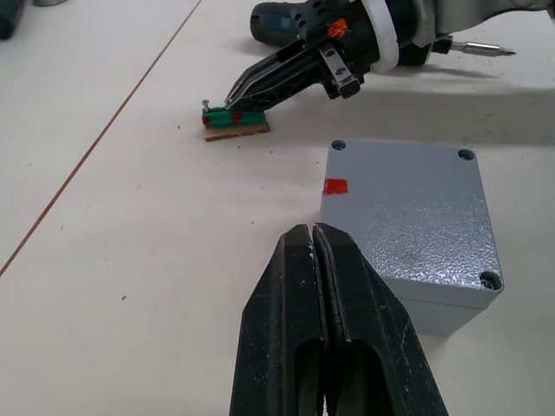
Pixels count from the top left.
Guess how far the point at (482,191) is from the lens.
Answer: Around 15.6 cm.
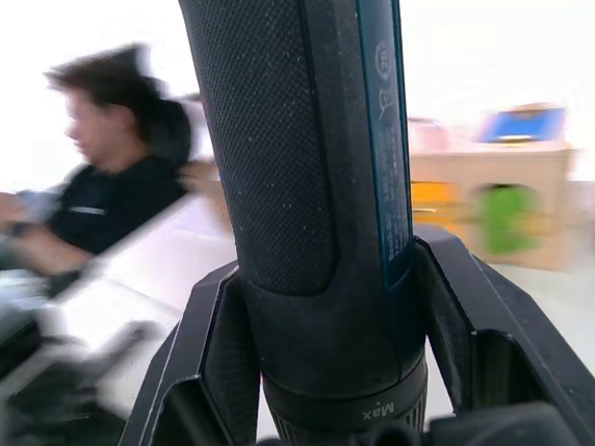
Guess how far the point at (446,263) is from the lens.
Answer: Around 7.1 cm.
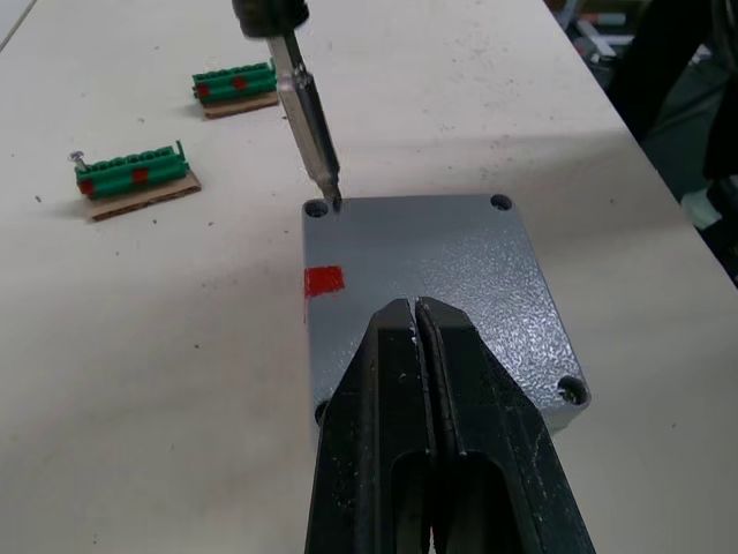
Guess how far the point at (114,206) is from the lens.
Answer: Around 21.4 cm.
